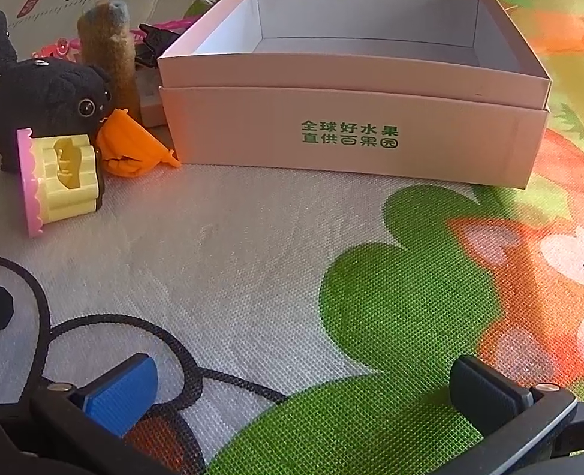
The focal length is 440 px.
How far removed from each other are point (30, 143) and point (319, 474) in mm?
186

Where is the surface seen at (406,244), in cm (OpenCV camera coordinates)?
(5.2, 0.3, 20.0)

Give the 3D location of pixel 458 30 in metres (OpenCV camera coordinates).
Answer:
(0.141, -0.178, 0.335)

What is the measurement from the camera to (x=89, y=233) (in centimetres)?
21.3

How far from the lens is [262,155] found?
0.24m

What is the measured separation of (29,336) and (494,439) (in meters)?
0.18

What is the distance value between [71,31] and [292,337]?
559 millimetres

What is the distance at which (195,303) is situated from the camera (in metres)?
0.18

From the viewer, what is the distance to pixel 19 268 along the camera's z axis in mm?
194

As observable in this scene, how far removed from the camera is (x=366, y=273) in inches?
7.40

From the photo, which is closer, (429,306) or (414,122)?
(429,306)

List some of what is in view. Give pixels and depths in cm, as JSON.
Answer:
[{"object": "box", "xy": [357, 132], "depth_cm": 21.6}]

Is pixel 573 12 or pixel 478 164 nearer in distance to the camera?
pixel 478 164

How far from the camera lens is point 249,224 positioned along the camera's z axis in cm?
21.3

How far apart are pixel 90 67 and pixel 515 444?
271 millimetres

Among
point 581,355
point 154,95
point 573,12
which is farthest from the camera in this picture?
point 573,12

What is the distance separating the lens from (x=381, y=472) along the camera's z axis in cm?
12.3

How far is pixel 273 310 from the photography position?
17.5cm
